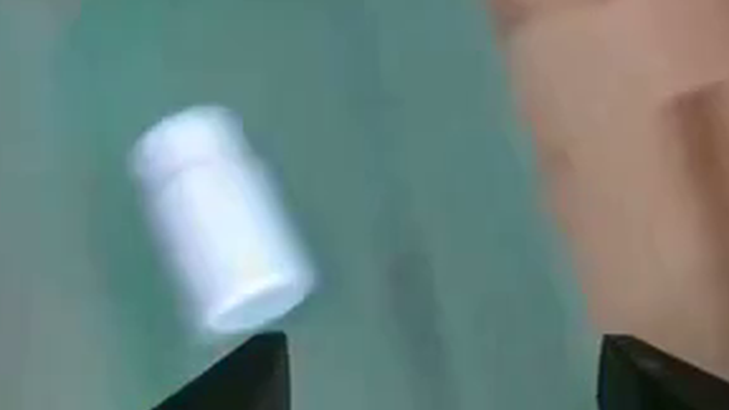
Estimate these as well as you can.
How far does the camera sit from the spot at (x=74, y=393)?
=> 12.4 inches
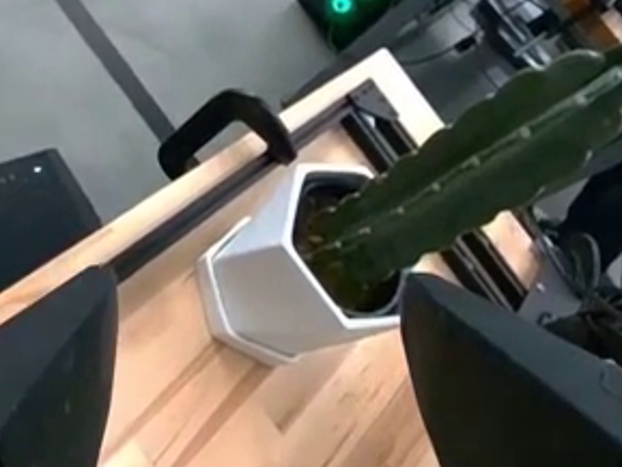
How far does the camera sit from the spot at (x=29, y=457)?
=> 2.7 inches
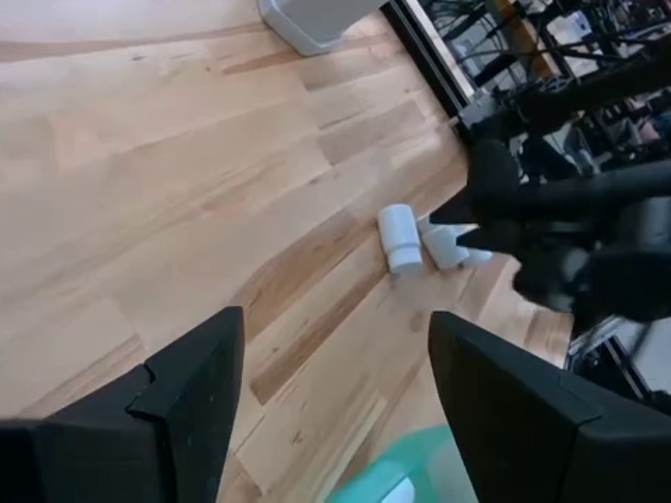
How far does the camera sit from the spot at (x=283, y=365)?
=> 14.6 inches
